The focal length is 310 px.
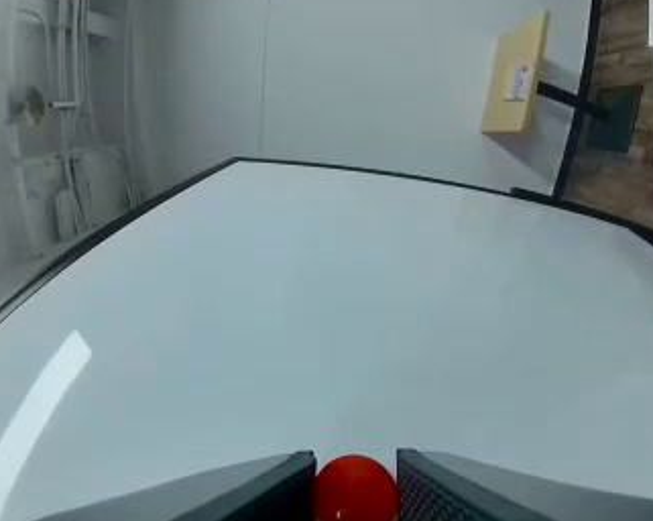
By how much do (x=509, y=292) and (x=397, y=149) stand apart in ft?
6.12

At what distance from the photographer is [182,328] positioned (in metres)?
0.18

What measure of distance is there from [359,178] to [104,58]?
7.633 feet

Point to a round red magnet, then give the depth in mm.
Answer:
(352, 493), 95 mm

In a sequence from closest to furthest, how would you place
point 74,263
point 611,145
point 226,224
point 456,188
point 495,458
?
1. point 495,458
2. point 74,263
3. point 226,224
4. point 456,188
5. point 611,145

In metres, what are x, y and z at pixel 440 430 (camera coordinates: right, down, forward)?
(0.054, 0.081, 0.128)

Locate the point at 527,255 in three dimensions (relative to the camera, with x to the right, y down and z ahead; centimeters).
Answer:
(24.1, -1.1, 32.7)

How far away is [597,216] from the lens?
1.868ft

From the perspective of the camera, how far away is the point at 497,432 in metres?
0.12

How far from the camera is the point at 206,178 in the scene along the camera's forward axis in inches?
19.36

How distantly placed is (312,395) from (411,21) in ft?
7.15

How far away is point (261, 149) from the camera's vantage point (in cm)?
203.6

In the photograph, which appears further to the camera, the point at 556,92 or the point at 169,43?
the point at 169,43

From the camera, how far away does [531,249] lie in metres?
0.34

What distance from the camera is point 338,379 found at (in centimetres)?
15.4

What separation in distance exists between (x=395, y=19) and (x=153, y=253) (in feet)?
6.79

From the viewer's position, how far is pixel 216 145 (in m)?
2.05

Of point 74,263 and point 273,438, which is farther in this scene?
point 74,263
